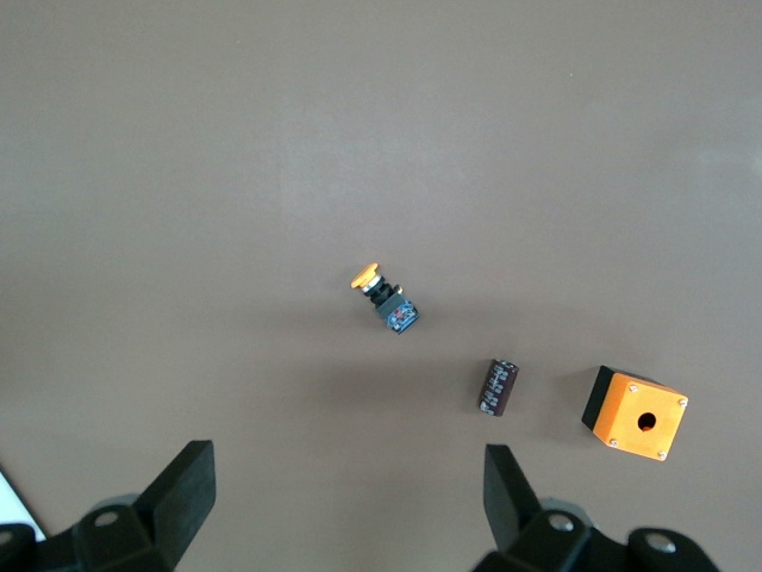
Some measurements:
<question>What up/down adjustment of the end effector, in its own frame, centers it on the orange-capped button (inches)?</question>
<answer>Roughly 0.2 inches up.</answer>
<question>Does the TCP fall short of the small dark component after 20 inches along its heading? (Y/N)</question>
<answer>N</answer>
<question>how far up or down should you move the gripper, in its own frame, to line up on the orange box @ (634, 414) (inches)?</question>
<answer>You'd move 4.6 inches down.</answer>
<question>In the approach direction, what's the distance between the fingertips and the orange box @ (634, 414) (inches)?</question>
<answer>Roughly 12.7 inches ahead of the tips.</answer>
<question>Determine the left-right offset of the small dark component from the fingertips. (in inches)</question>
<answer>Estimate: 5.8 inches to the right.</answer>
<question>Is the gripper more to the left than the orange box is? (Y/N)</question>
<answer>Y</answer>
